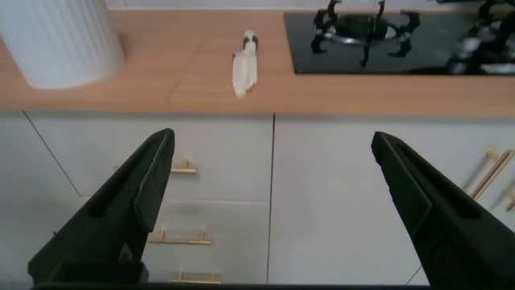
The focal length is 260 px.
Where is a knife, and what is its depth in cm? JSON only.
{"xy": [244, 65], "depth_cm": 41.3}
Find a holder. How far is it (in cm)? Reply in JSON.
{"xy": [59, 40], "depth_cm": 35.3}
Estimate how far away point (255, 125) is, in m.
0.373
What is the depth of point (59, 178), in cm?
47.3
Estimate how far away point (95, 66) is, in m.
0.395
